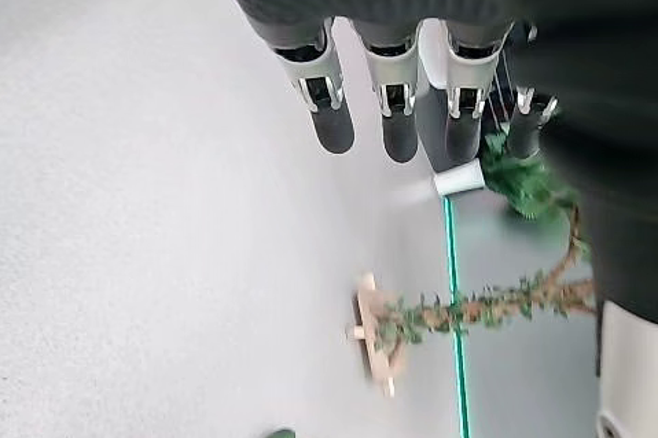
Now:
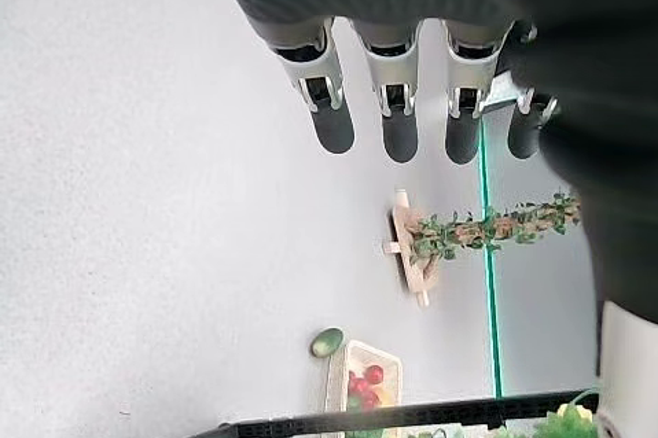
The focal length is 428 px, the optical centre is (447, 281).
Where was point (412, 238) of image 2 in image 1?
[378, 323]
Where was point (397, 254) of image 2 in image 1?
[361, 340]
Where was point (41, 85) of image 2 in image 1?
out of view
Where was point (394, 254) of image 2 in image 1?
[358, 340]
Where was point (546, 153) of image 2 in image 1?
on the gripper
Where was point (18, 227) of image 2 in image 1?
out of view
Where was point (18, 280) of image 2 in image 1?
out of view
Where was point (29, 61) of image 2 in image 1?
out of view
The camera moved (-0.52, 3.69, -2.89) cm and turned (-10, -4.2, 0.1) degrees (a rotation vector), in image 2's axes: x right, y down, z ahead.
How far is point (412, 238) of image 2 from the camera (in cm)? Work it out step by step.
Same point in image 1: (378, 323)
Lens distortion: small
With the camera's turn undone = (378, 323) rotated by (10, 4.2, -0.1) degrees = (410, 248)
Shift in y = 248 - 238 = 10 px
Pixels from centre = 248 - 281 = -33 px
Depth = (focal length * move down - pixels from centre * move ahead) / shift = (428 * 3.69 - (-33) * (-2.89)) / 10 = (1579.32 - 95.37) / 10 = 1483.95 / 10 = 148.4 cm
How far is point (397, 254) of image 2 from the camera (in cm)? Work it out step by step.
Same point in image 1: (361, 340)
Lens distortion: small
With the camera's turn undone = (361, 340) rotated by (10, 4.2, -0.1) degrees = (394, 265)
Shift in y = 265 - 254 = 11 px
Pixels from centre = 265 - 281 = -16 px
Depth = (focal length * move down - pixels from centre * move ahead) / shift = (428 * 3.69 - (-16) * (-2.89)) / 11 = (1579.32 - 46.24) / 11 = 1533.08 / 11 = 139.4 cm
